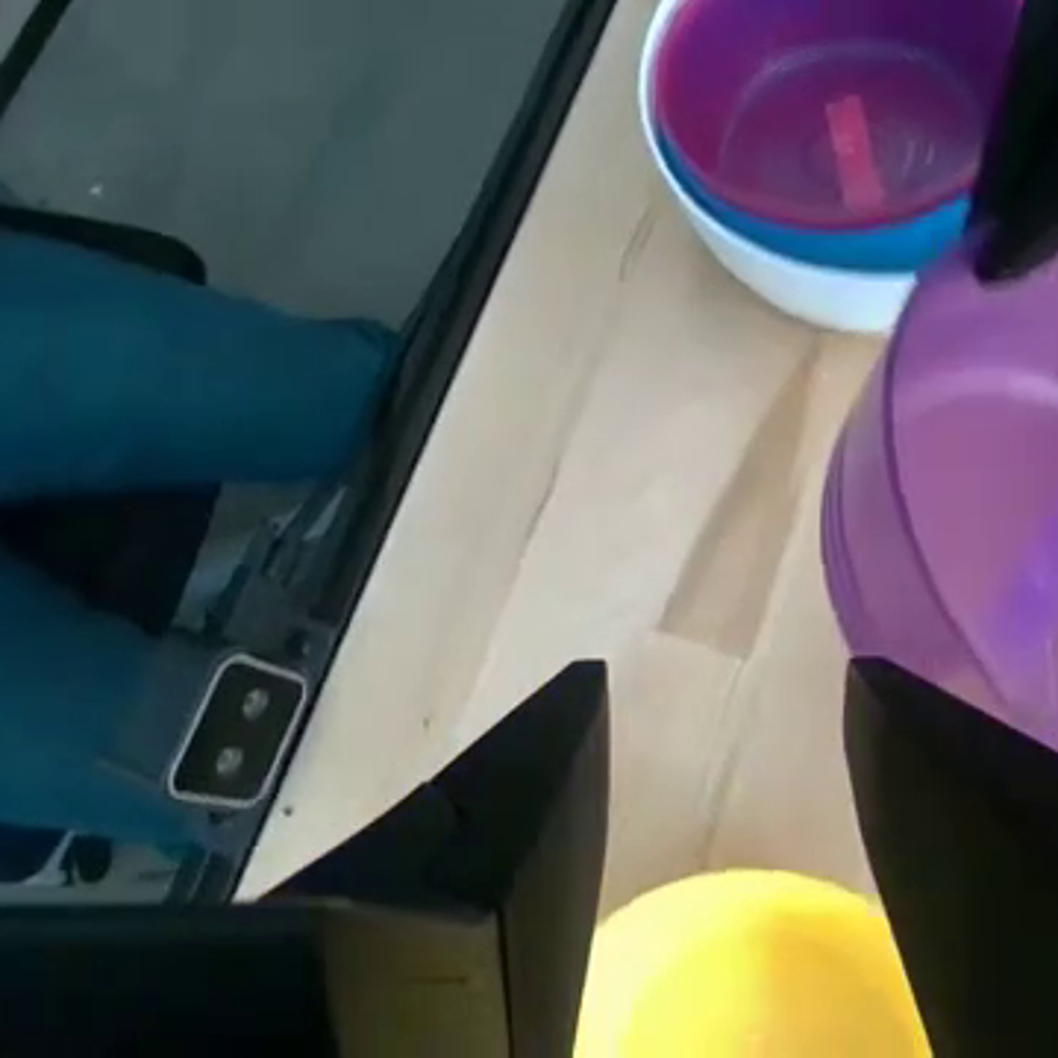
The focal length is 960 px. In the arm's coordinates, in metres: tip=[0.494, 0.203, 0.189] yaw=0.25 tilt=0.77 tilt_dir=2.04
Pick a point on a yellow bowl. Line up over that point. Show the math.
Yellow bowl: at (750, 971)
Spot straight below the gripper: (821, 835)
Gap right in the picture ≈ -0.022 m
Gap up in the picture ≈ -0.038 m
Picture right, in the arm's axes = (cos(yaw), sin(yaw)) = (cos(0.25), sin(0.25)) = (0.969, 0.247)
Picture up, in the arm's axes = (-sin(yaw), cos(yaw)) = (-0.247, 0.969)
Move = gap right * picture right + gap up * picture up = -0.022 * (0.969, 0.247) + (-0.038) * (-0.247, 0.969) = (-0.012, -0.042) m
Goal = tip + move = (0.494, 0.203) + (-0.012, -0.042) = (0.482, 0.161) m
Length of the move = sqrt((-0.012)^2 + (-0.042)^2) = 0.044 m
Lined up before moving (within 0.02 m)? 0.044 >= 0.02, so no
